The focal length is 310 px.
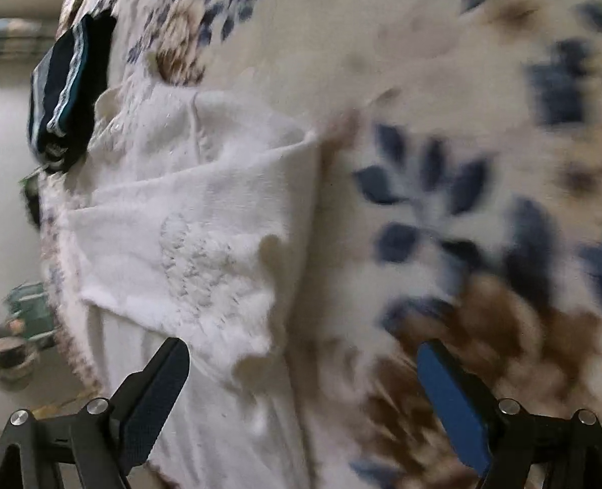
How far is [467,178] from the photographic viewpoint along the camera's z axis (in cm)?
12.7

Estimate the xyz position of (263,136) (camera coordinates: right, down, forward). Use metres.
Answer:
(-0.025, -0.072, 0.197)

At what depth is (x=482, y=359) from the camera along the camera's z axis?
0.13 metres

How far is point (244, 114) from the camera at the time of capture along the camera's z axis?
0.20 meters

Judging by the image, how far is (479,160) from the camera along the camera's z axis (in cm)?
12.2

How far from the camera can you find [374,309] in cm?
16.7

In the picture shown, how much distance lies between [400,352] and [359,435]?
0.08 metres

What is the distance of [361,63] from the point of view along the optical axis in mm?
148

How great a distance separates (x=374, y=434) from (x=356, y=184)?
16.3 centimetres

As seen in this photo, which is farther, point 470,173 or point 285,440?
point 285,440

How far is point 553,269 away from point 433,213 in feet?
0.22

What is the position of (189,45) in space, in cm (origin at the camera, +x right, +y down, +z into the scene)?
(-10.6, -19.1, 23.6)

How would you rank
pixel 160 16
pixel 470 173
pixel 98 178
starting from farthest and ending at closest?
pixel 98 178 → pixel 160 16 → pixel 470 173

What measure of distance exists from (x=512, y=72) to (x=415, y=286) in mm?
120

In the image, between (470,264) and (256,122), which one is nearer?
(470,264)

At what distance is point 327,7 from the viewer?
151 mm

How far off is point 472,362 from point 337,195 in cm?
11.8

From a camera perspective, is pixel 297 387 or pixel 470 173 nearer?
pixel 470 173

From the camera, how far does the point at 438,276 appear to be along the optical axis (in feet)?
0.47

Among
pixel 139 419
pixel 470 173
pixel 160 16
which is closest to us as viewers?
pixel 139 419

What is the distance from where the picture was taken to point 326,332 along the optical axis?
0.623ft

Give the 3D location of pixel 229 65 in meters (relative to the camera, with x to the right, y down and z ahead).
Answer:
(-0.055, -0.140, 0.208)

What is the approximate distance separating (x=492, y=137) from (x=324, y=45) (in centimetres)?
11.1
